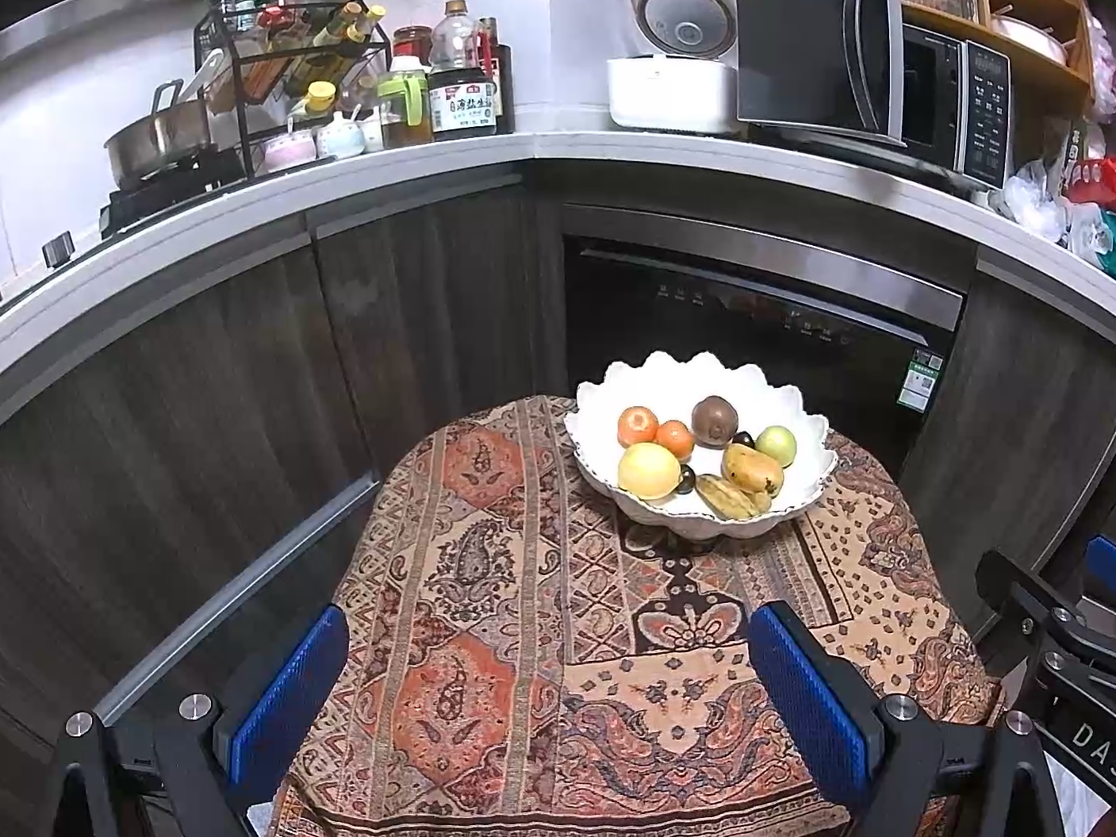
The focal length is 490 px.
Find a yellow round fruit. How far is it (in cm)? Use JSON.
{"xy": [648, 468], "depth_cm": 45.8}
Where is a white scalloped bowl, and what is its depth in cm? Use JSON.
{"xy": [670, 386], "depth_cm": 58.9}
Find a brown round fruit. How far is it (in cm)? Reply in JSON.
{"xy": [714, 422], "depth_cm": 51.7}
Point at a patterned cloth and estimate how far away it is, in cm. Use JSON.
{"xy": [546, 754], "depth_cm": 29.8}
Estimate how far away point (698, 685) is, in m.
0.335
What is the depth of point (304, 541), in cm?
55.8
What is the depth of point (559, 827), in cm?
25.4
